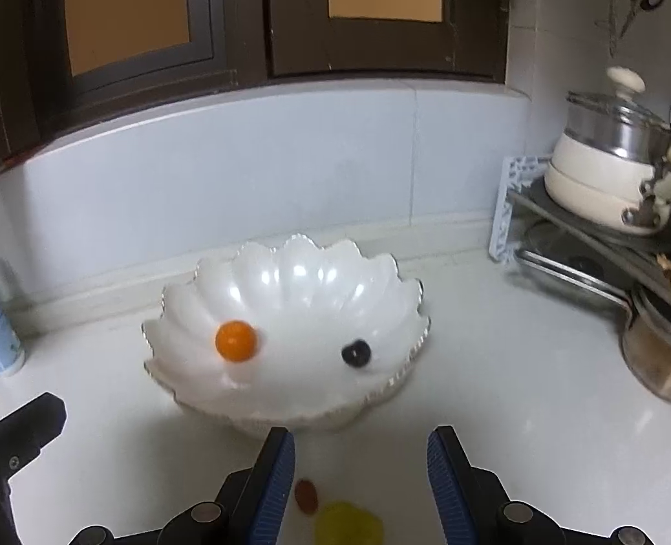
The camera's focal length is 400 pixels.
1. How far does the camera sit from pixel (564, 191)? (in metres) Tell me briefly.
Along the camera's viewing axis, pixel (564, 191) is 0.410 m out.
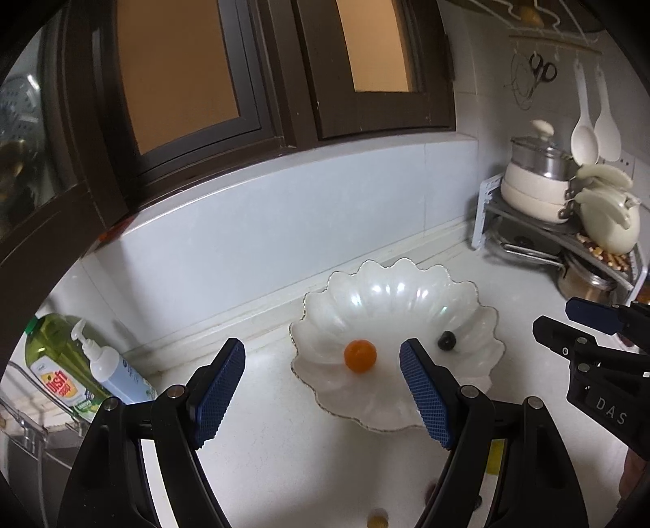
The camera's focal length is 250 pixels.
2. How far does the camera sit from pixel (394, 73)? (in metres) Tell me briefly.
Along the camera's viewing axis, pixel (394, 73) is 0.358 m out.
